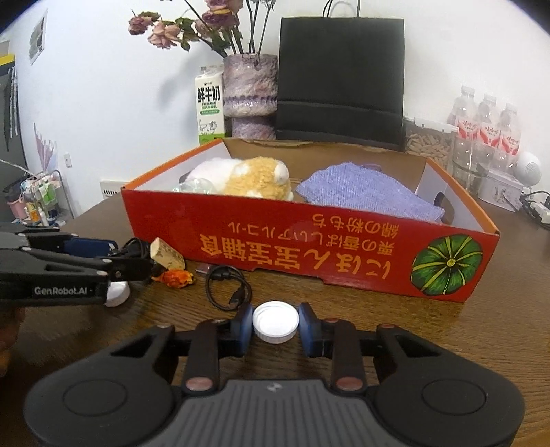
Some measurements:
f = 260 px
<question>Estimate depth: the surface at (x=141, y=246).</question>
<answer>0.206 m</answer>
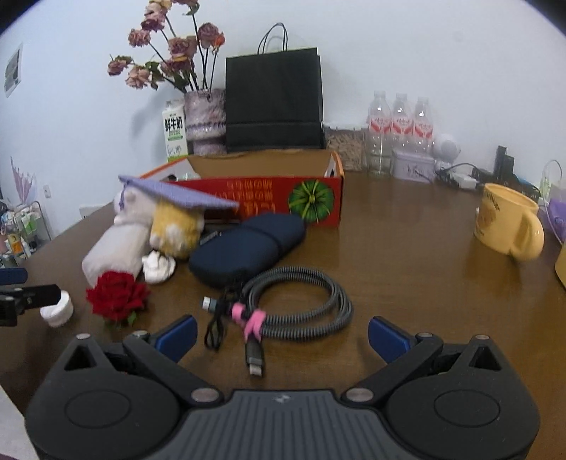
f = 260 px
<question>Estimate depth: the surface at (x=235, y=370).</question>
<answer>0.166 m</answer>
